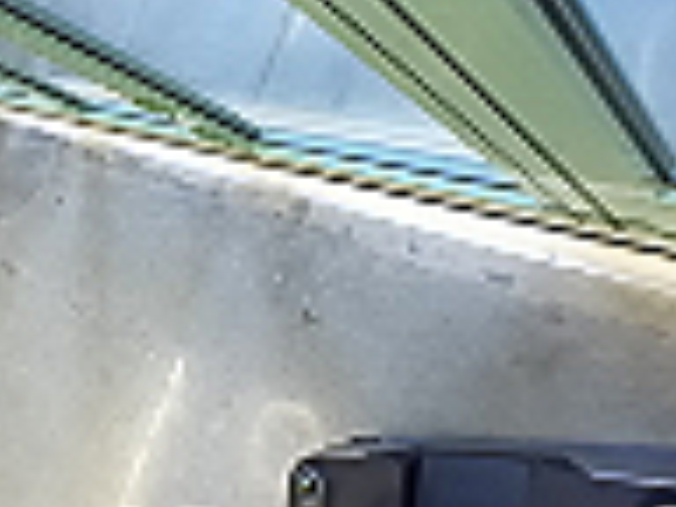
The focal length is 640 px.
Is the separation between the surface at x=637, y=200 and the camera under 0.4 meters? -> no
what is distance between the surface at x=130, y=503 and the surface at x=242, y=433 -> about 0.42 meters
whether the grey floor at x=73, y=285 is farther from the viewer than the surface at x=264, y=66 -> yes
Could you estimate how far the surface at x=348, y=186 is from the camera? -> about 1.47 meters
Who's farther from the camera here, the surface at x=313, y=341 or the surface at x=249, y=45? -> the surface at x=249, y=45
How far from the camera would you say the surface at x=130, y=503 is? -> about 1.63 meters
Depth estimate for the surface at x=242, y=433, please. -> about 1.50 meters
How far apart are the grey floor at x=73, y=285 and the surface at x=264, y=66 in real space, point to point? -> about 0.96 meters
